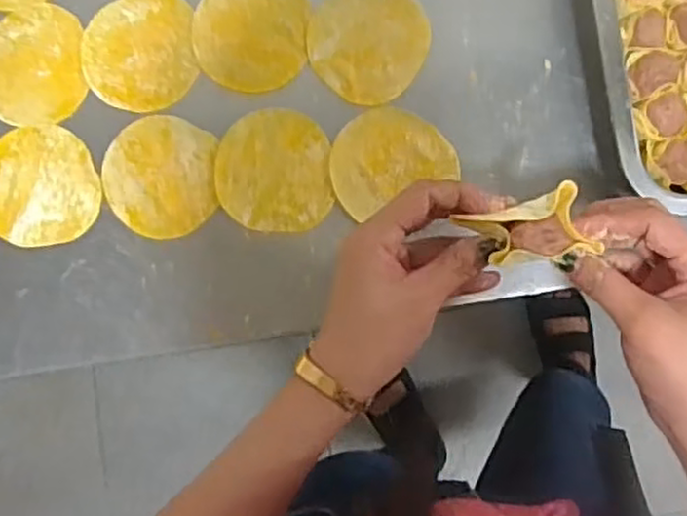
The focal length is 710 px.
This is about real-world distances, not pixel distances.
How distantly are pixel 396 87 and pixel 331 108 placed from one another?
46mm

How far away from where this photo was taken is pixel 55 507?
1319mm

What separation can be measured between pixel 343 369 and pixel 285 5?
26.2cm

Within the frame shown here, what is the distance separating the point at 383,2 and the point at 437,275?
8.49 inches

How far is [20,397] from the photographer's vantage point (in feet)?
4.308

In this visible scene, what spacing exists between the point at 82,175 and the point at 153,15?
12.0cm

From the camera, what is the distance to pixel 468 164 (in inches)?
18.62

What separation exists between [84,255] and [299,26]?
21.3 centimetres

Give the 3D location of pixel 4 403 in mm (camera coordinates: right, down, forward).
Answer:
(-596, 250, 1317)

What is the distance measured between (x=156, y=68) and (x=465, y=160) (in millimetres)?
220

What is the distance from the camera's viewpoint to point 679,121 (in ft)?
1.407

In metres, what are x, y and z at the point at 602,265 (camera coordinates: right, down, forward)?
(0.132, 0.003, 0.358)

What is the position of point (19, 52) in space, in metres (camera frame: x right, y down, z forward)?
(-0.224, -0.145, 0.499)

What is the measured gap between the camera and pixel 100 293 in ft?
1.615

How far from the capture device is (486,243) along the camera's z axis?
0.370 meters

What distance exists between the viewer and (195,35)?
19.15 inches

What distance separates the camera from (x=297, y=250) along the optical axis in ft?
1.575

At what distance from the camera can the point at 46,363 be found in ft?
1.629
